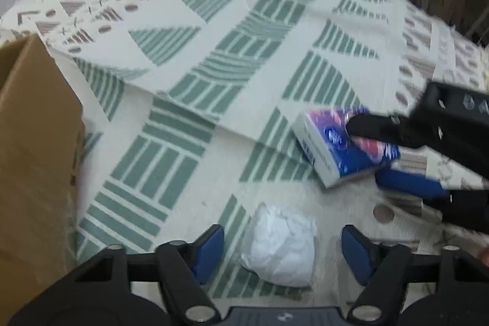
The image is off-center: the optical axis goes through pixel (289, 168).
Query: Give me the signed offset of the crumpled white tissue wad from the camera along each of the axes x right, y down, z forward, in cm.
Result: -0.1, 4.6, 14.2
